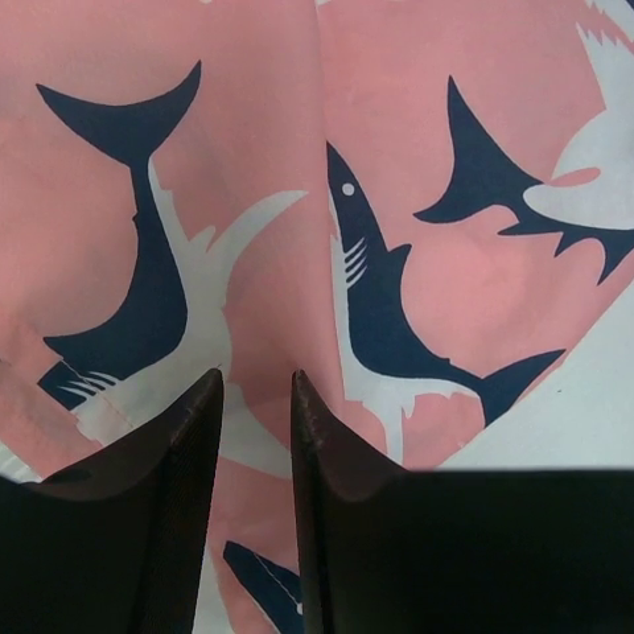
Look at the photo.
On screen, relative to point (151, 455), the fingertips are higher.
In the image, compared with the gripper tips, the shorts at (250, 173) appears higher.
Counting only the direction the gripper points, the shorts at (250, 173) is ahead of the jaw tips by 5.0 cm.
